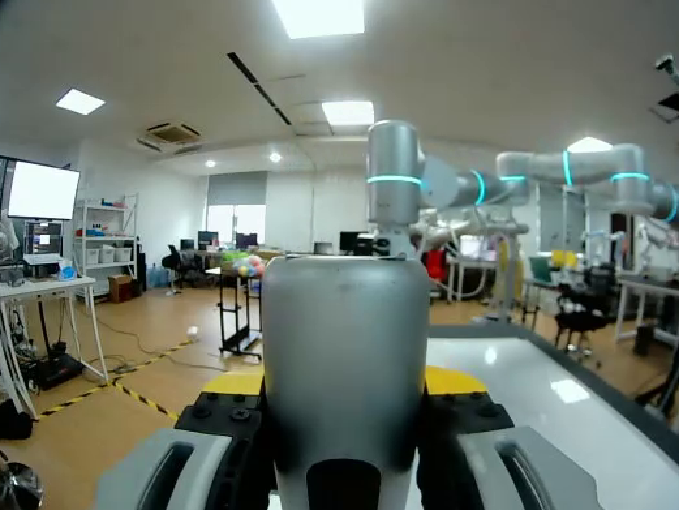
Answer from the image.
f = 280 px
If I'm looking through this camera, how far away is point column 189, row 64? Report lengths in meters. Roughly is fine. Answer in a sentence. Point column 189, row 64 sits 1.8 m from the camera.
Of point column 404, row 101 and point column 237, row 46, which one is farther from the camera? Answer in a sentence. As for point column 237, row 46 and point column 404, row 101, the farther away is point column 404, row 101.
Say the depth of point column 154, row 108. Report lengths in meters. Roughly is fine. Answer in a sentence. The depth of point column 154, row 108 is 2.5 m.
